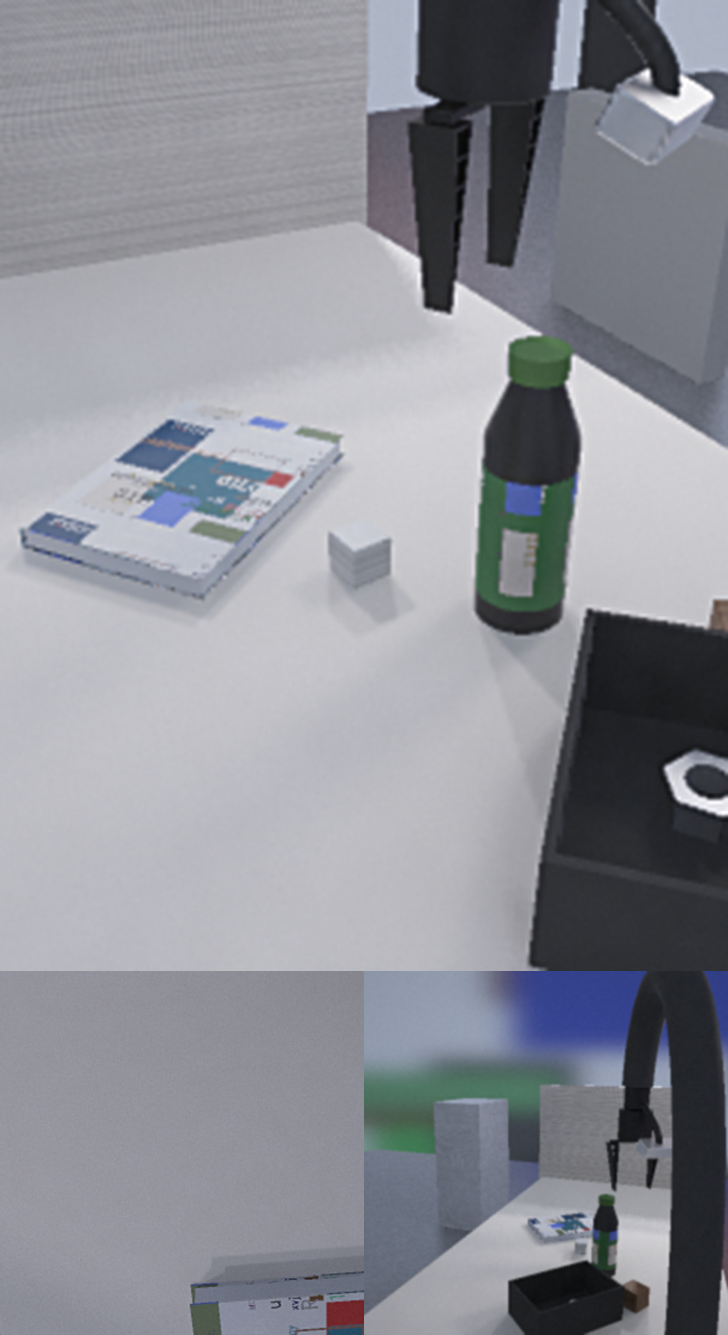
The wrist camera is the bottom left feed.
- Depth estimate for the spot at (x=140, y=1183), please. Answer in mm.
= 260
- What's the distance to the spot at (x=285, y=1284) from the camera position in mm?
= 276
- What's the depth of the spot at (x=330, y=1319) in this frame in mm?
= 269
- How far does the camera sit from the spot at (x=263, y=1219) in mm?
= 265
- What's the range from the camera to the spot at (x=225, y=1282) in mm?
= 279
